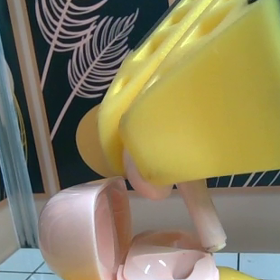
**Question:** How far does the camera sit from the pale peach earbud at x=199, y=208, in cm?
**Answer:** ~7.8 cm.

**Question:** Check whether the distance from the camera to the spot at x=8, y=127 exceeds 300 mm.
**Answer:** Yes.

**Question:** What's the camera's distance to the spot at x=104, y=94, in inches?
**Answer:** ~30.7 in.

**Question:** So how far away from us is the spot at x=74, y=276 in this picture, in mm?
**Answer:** ~80 mm.

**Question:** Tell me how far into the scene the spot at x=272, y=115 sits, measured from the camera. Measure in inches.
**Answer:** ~2.6 in.

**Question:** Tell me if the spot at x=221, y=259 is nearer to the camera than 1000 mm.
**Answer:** Yes.

